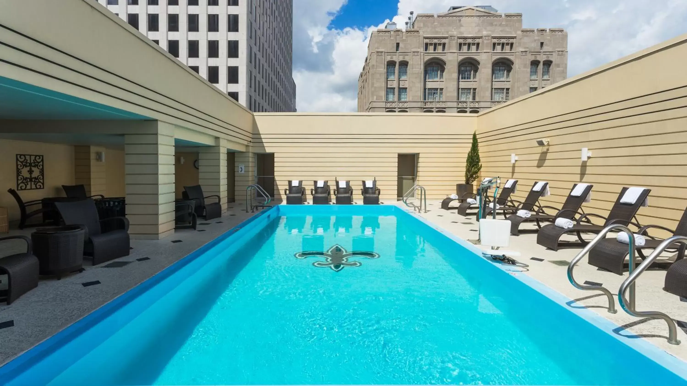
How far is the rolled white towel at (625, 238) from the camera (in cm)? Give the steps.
Edges: (616, 236), (645, 241)
Actual size ≈ 36.3 cm
Size in the image = √((645 − 616)² + (241 − 236)²) = 29 px
Focal length ≈ 350 px
Distance = focal length × actual size / size in the image = 350 × 36.3 / 29 = 438.1 cm
